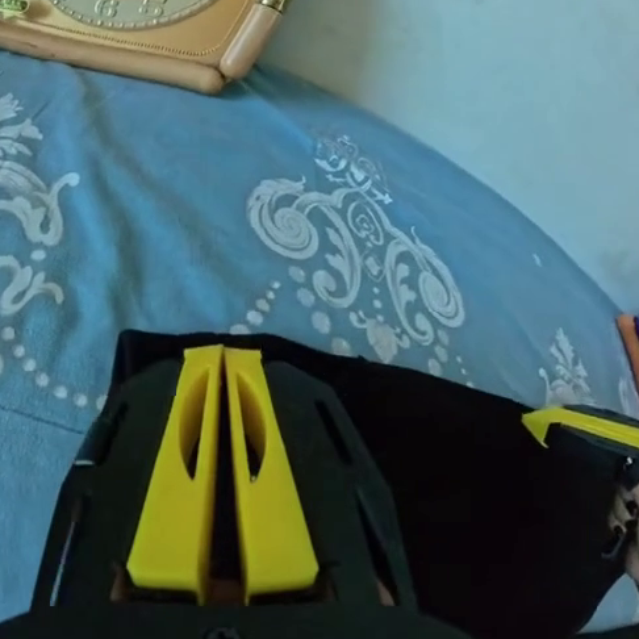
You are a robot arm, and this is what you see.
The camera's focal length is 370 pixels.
**Which one's nearer, the spot at pixel (459, 525) or the spot at pixel (155, 342)?**
spot at pixel (155, 342)

**Compared with the spot at pixel (204, 304), is the spot at pixel (263, 257) closer to the camera? Yes or no?**
no

**the camera and the spot at pixel (337, 91) less than 1000 mm apart? Yes or no?**
yes

**Looking at this photo, what's the depth of the spot at pixel (147, 226)? Give it in millimeters.**
367

**Checking: how far is the spot at pixel (505, 112) from my camera right now? Give it in millimeters.**
821

